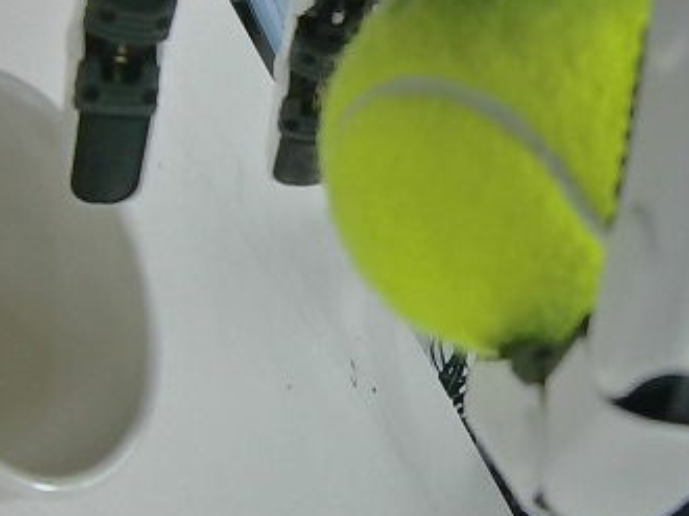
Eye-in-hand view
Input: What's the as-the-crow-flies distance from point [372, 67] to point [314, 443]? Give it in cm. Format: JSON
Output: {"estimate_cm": 46.5}
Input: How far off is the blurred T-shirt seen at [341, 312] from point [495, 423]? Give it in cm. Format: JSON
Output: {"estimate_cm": null}
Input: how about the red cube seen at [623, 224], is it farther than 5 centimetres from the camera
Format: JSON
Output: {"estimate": null}
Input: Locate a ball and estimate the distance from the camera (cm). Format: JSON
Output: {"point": [472, 161], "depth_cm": 10.8}
